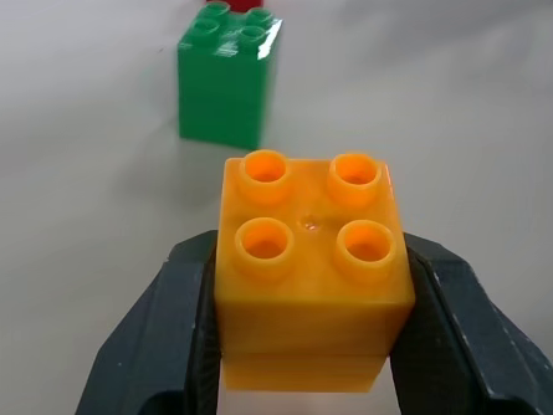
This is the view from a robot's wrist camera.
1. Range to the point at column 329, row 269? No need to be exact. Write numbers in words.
Eighty millimetres
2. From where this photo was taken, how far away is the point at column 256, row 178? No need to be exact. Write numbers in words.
Ninety-five millimetres
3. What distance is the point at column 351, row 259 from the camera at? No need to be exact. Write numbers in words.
Seventy-seven millimetres
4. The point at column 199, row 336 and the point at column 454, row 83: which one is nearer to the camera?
The point at column 199, row 336
